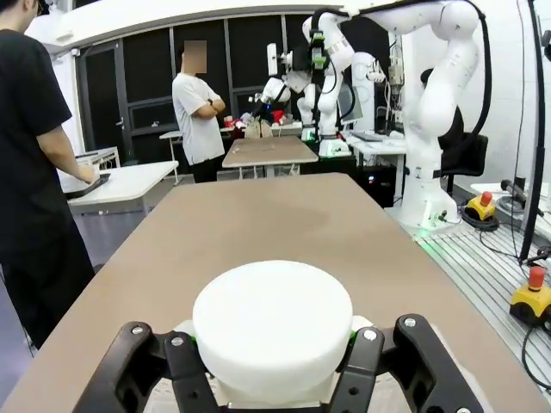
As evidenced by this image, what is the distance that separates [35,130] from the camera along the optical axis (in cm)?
69.8

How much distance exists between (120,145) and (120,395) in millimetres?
5448

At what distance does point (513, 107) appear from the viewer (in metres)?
2.083

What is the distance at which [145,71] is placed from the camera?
171.80 inches

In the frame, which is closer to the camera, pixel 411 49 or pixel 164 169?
pixel 164 169

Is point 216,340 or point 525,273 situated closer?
point 216,340

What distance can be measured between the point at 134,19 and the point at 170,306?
16.163 feet

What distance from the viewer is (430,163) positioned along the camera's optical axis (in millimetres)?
817

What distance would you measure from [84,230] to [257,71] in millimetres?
3352

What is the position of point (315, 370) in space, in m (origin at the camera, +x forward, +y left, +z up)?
(0.081, -0.012, -0.045)

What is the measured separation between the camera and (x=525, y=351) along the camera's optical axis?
0.387 meters

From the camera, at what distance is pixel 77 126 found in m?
4.334

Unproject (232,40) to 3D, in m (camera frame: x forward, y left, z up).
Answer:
(4.298, 0.644, 2.651)

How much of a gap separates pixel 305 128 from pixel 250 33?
257.5 centimetres

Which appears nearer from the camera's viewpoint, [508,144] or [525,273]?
[525,273]

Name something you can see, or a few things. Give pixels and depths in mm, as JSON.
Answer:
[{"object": "white cap", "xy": [272, 326], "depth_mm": 89}]

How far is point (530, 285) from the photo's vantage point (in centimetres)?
45.4

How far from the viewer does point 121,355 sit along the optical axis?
0.281 ft
